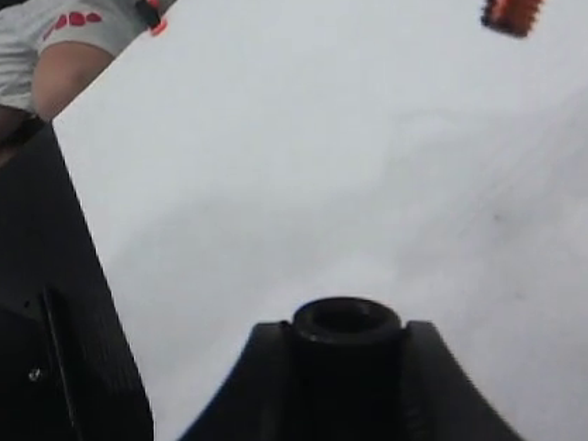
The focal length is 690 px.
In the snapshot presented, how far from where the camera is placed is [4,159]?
1.41 metres

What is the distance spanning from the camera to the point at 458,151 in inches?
13.65

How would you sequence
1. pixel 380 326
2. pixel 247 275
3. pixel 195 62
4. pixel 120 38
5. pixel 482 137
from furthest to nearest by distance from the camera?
pixel 120 38 → pixel 195 62 → pixel 247 275 → pixel 482 137 → pixel 380 326

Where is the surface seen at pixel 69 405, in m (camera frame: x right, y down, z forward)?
(-0.127, 0.105, 0.415)

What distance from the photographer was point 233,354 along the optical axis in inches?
14.56

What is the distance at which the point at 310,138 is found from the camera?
42.1 centimetres

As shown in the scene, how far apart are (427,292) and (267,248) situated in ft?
0.36

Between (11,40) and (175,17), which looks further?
(11,40)

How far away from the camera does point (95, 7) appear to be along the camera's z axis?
1.21 metres

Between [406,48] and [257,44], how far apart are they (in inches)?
5.60

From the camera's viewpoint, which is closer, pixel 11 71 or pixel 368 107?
pixel 368 107

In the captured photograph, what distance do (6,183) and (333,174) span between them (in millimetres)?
370

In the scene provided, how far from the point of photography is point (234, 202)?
0.43m

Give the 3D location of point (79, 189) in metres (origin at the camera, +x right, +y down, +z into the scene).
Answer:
(-0.167, -0.025, 0.557)

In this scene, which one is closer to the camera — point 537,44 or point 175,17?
point 537,44

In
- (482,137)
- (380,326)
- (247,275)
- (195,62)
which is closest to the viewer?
(380,326)

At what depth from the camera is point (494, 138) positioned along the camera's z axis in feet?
1.11

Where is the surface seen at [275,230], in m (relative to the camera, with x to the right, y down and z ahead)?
(-0.010, 0.006, 0.399)

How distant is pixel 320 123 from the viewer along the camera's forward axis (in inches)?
16.68

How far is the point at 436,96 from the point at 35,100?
881mm

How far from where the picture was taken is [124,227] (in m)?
0.49

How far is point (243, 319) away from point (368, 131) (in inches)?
4.98

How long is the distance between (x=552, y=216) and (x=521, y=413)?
8.7 centimetres
